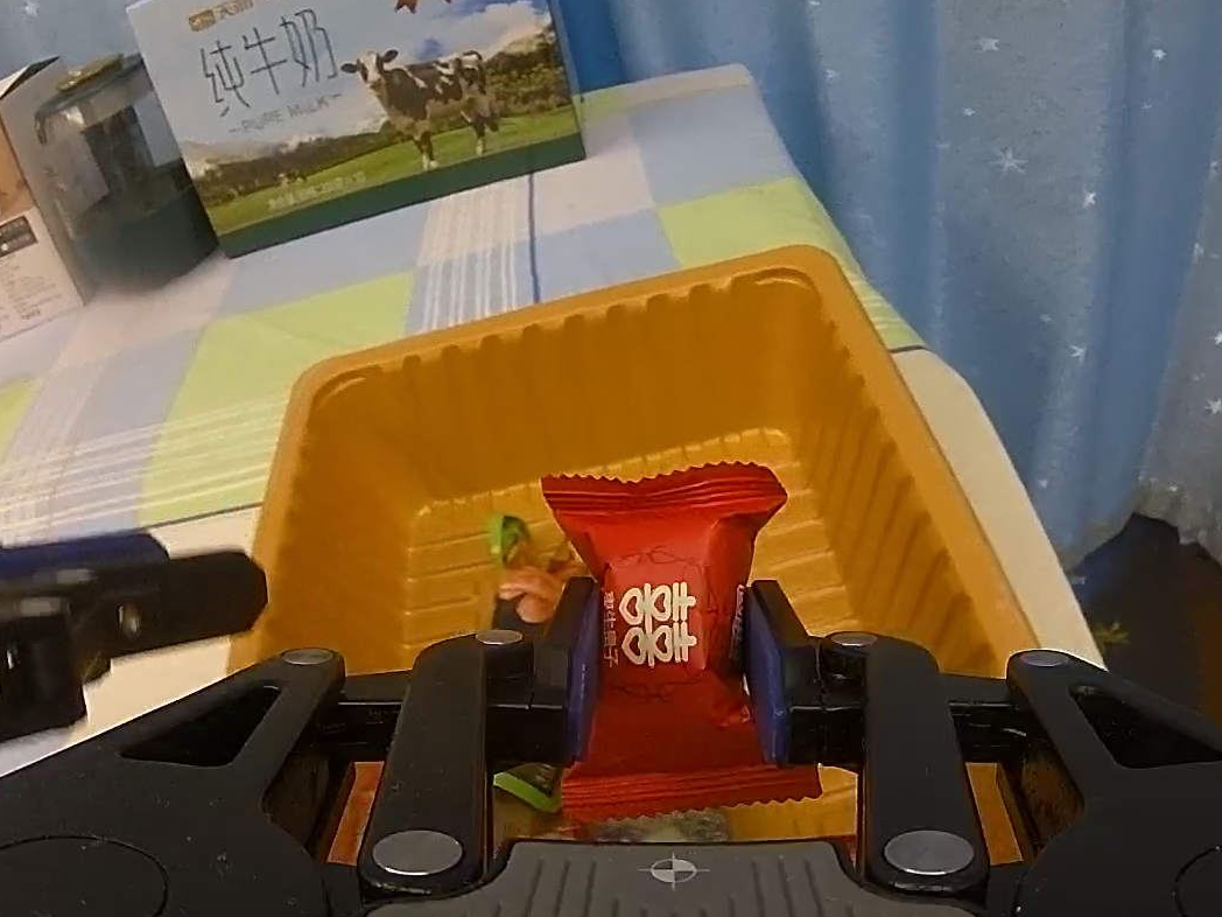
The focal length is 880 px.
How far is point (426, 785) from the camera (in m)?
0.07
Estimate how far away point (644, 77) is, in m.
0.71
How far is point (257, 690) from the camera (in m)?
0.08
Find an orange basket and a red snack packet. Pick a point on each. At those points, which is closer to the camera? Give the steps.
Orange basket: pixel (762, 361), depth: about 34.1 cm
Red snack packet: pixel (664, 545), depth: about 13.6 cm
Comparison: 13.6 < 34.1
Closer: red snack packet
